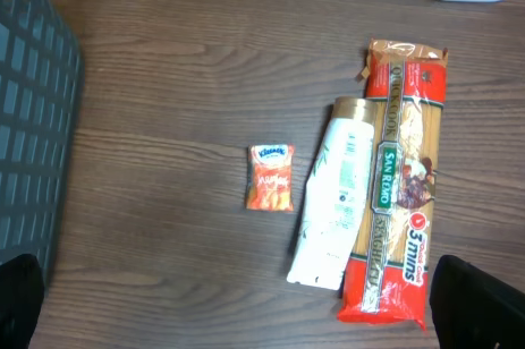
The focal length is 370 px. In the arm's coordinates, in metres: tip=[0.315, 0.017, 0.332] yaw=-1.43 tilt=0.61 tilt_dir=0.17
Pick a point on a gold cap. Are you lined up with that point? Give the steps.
Gold cap: pixel (355, 109)
Going straight down, the gripper lands at: (236, 219)
Gap right in the picture ≈ 0.130 m
Gap up in the picture ≈ 0.122 m
Picture right, in the arm's axes = (cos(yaw), sin(yaw)) = (cos(-1.43), sin(-1.43)) = (0.140, -0.990)
Picture up, in the arm's axes = (-sin(yaw), cos(yaw)) = (0.990, 0.140)
Move = gap right × picture right + gap up × picture up = 0.130 × (0.140, -0.990) + 0.122 × (0.990, 0.140) = (0.139, -0.112) m
Goal = tip + move = (0.315, 0.017) + (0.139, -0.112) = (0.454, -0.095) m
Distance to move = √(0.139² + (-0.112)²) = 0.179 m
Lined up (within 0.02 m)? 0.179 ≥ 0.02, so no
